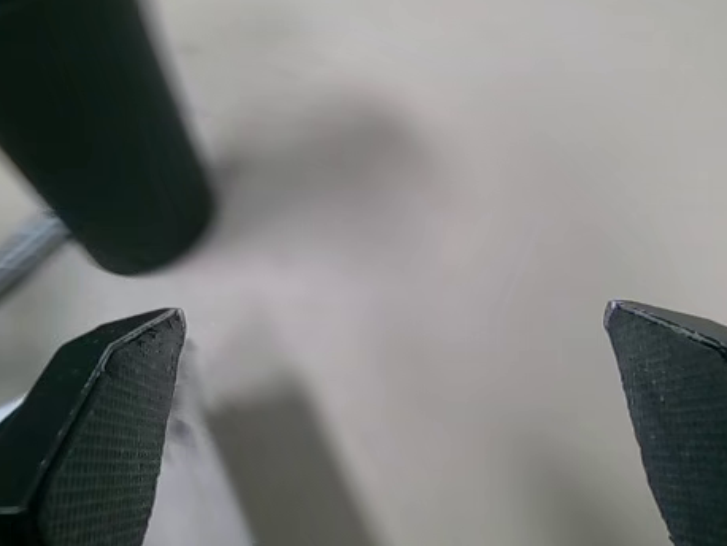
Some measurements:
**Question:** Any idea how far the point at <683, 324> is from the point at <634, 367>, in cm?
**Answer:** Around 1.3cm, point to point.

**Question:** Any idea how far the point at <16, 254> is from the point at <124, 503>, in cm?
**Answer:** Around 23.3cm, point to point.

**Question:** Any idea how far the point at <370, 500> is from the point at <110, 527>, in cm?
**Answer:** Around 12.8cm, point to point.

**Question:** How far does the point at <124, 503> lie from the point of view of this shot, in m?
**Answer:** I'd say 0.073m.

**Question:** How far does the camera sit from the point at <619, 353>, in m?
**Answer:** Looks like 0.101m.

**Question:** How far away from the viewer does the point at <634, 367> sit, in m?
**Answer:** The point at <634, 367> sits about 0.096m away.

